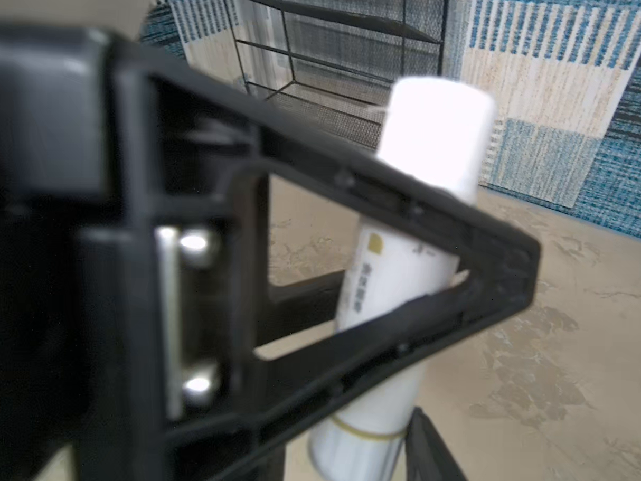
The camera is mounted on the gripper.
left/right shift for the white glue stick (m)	0.019 right
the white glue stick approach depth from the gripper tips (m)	0.011
